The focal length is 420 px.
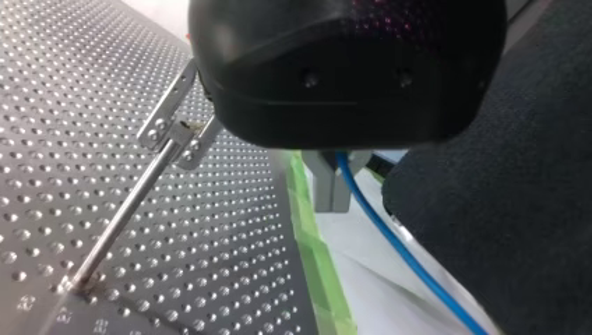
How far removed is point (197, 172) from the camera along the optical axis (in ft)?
1.458

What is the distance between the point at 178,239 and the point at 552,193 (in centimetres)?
62.5

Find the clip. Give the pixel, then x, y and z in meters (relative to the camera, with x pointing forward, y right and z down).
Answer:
[171,129], at (0.210, -0.064, -0.026)

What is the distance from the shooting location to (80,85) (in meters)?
0.430

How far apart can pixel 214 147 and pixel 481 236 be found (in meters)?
0.512

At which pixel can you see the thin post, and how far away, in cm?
[119,224], 23.4 cm

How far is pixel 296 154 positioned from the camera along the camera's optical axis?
704 millimetres

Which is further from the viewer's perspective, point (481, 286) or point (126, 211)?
point (481, 286)

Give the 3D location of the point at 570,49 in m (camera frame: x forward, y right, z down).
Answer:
(0.715, 0.454, -0.221)

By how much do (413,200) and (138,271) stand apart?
0.680m

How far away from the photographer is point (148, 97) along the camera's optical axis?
1.688ft

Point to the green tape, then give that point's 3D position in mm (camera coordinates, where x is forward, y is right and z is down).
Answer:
(314, 251), at (475, 16, 80)

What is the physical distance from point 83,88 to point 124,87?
0.066m

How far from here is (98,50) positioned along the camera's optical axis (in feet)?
1.716

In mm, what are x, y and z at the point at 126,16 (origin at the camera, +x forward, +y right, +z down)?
(701, -287, -271)

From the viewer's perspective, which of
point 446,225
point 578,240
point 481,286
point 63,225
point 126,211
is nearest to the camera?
point 126,211

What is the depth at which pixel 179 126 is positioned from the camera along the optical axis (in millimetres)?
210

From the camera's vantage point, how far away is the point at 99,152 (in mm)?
365

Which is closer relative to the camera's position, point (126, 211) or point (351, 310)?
point (126, 211)

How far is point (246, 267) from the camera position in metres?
0.371
